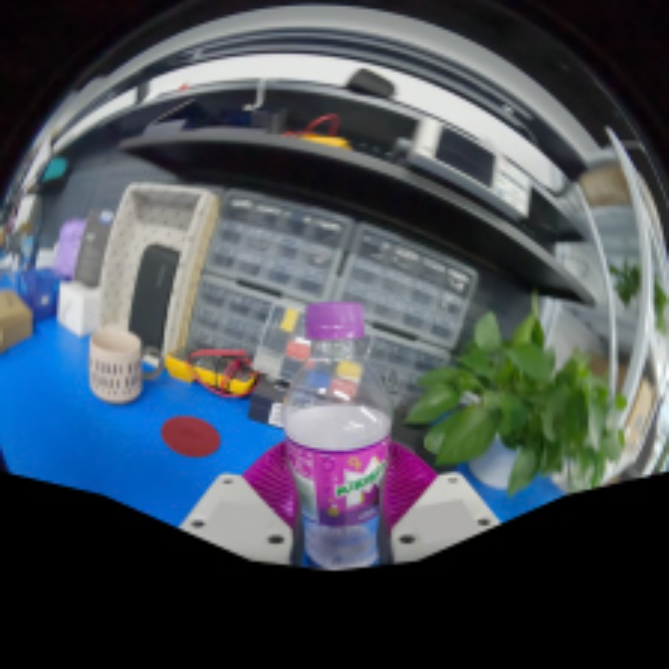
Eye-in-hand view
> depth from camera for the spot at 207,536
Give it in cm.
The camera is 5.4 cm from the spot at 207,536.
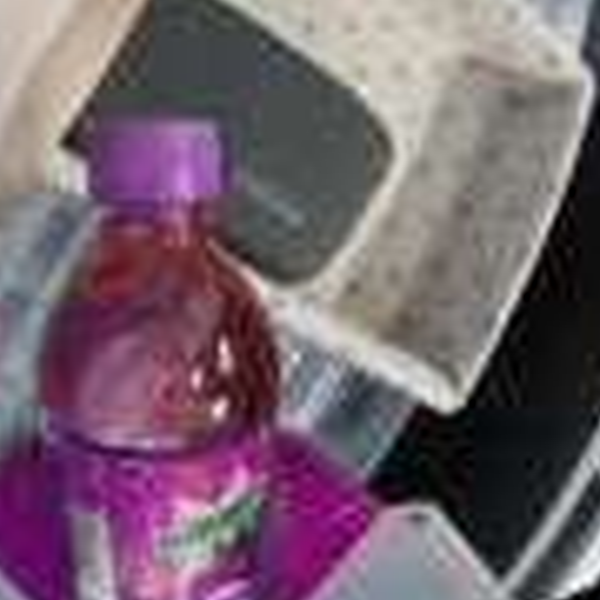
> depth from camera for the spot at 156,296
Give it in cm.
The camera is 10.7 cm from the spot at 156,296.
